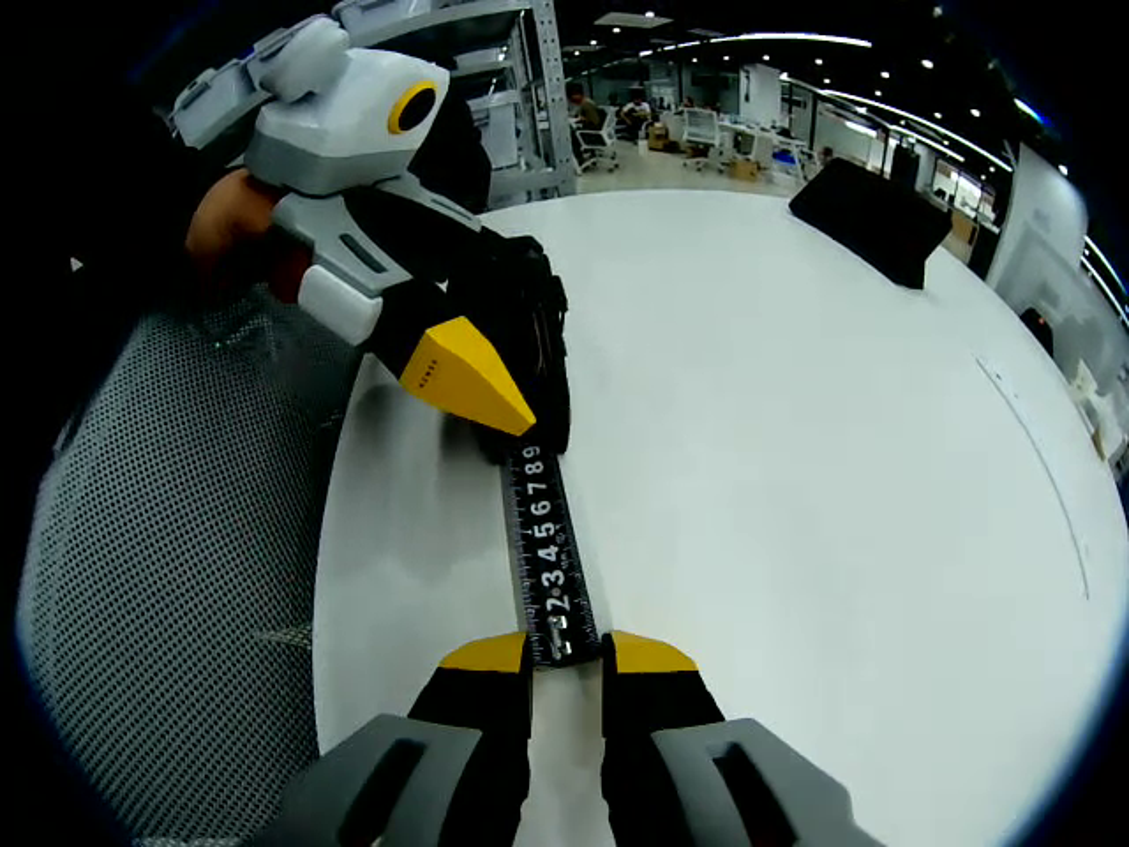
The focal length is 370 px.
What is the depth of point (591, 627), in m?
0.107
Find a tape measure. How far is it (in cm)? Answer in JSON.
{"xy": [561, 634], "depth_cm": 10.5}
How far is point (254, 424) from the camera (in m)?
0.170
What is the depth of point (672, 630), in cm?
12.3
